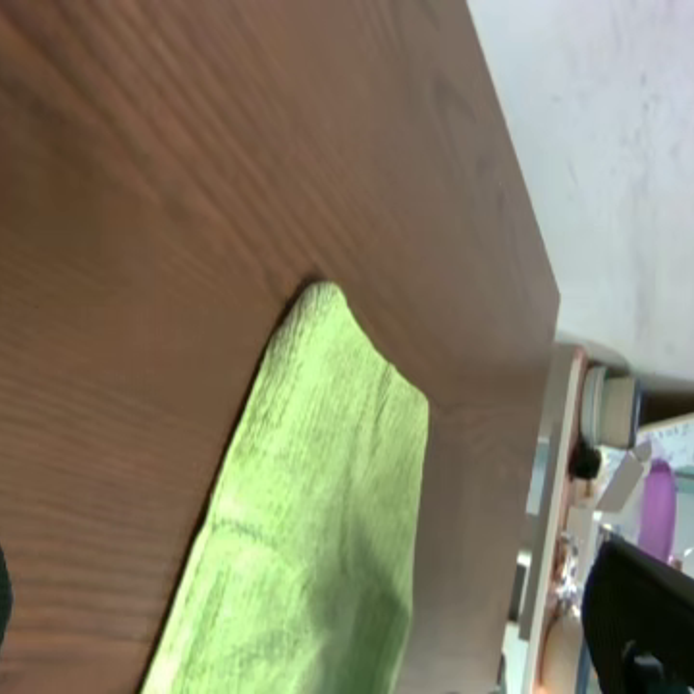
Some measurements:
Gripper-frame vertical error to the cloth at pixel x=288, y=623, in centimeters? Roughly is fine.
25 cm down

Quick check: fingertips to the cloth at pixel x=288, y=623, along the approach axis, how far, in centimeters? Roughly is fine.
20 cm

